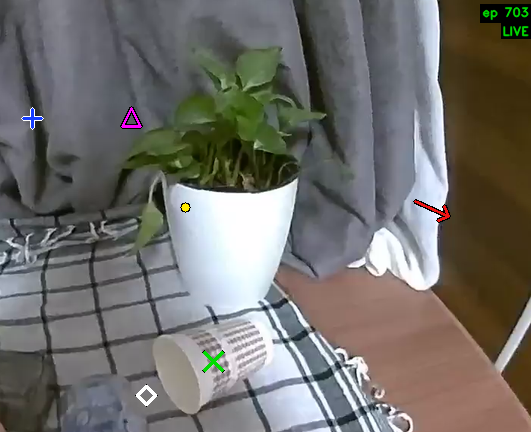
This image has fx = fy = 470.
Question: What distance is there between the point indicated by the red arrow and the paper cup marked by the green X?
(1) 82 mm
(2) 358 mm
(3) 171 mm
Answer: 2

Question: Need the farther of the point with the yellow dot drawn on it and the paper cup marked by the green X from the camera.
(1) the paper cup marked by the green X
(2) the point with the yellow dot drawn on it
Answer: 2

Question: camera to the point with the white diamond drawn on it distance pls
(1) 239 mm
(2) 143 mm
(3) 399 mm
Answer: 3

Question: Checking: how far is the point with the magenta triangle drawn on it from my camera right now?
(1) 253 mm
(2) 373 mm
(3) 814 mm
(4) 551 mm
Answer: 4

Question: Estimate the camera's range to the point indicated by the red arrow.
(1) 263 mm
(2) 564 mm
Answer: 2

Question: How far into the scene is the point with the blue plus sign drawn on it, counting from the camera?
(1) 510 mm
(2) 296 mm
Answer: 1

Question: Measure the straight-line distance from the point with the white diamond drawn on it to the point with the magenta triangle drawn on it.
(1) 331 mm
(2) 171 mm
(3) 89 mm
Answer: 1

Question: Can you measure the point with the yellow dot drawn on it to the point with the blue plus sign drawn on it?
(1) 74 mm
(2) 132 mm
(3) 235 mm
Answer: 3

